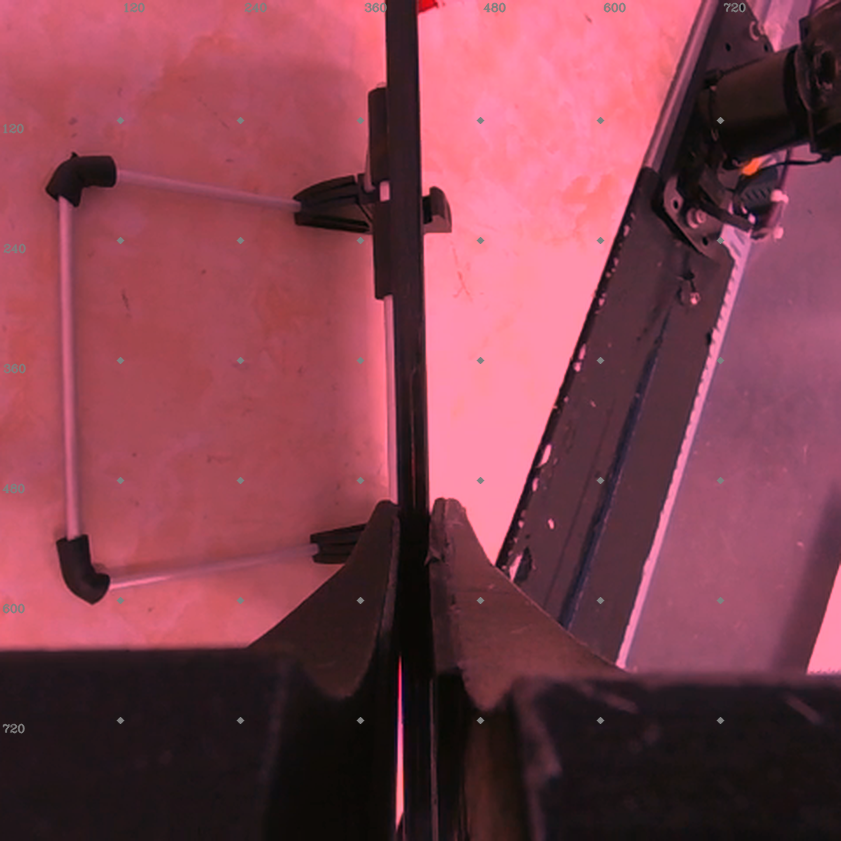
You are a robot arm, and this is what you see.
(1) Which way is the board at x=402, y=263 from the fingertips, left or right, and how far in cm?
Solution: Left by 0.3 cm
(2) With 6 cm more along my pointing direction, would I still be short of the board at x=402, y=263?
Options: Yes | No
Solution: No
